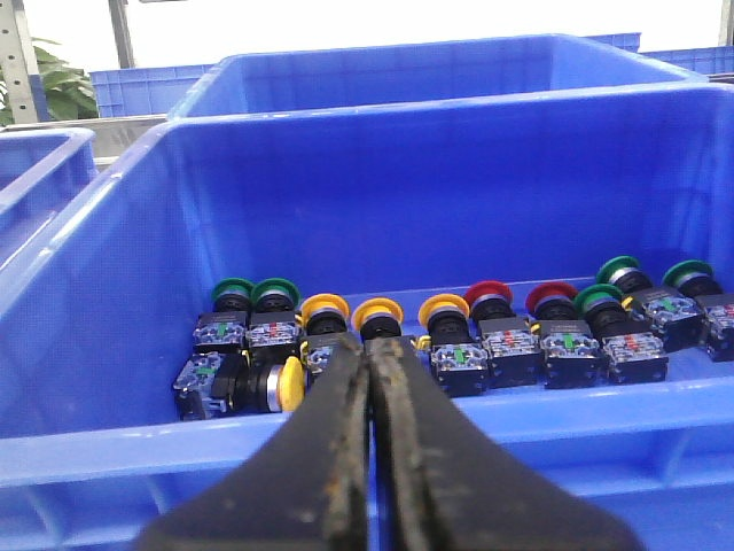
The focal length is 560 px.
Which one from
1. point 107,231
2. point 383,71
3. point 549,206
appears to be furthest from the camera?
point 383,71

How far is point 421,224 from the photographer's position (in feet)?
1.476

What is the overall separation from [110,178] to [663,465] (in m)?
0.286

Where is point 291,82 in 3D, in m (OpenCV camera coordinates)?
(-0.093, -0.207, 0.692)

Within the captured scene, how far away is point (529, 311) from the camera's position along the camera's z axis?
0.430 meters

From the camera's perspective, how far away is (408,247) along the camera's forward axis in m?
0.459

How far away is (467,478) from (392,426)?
0.021 metres

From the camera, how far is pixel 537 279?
0.481 metres

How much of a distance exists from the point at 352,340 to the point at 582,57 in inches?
17.80

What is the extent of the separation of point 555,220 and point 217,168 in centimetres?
26.8

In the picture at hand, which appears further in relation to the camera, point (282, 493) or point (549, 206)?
point (549, 206)

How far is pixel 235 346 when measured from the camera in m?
0.384

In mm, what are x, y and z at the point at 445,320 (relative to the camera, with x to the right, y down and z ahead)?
(55, 49, 400)

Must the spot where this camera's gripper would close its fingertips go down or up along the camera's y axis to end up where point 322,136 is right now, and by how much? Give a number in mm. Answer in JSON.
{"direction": "up", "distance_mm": 118}

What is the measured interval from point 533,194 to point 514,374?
5.79 inches

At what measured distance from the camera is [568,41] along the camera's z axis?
0.671m

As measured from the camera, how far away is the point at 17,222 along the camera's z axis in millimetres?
300

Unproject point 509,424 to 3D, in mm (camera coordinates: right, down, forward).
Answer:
(36, 43, 143)

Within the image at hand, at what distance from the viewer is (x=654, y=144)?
0.433 metres

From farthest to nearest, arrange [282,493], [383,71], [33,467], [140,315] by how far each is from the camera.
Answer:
[383,71] > [140,315] > [33,467] > [282,493]

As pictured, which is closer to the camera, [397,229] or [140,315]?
[140,315]

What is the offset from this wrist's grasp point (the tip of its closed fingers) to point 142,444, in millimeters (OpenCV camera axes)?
(-56, 15, 26)

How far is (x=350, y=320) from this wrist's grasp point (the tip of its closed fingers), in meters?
0.308

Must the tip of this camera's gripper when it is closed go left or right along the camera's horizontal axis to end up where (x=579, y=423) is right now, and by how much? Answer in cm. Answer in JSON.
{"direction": "right", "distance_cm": 5.4}

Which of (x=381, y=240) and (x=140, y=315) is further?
(x=381, y=240)

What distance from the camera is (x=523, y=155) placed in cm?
42.8

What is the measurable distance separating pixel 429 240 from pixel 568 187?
115mm
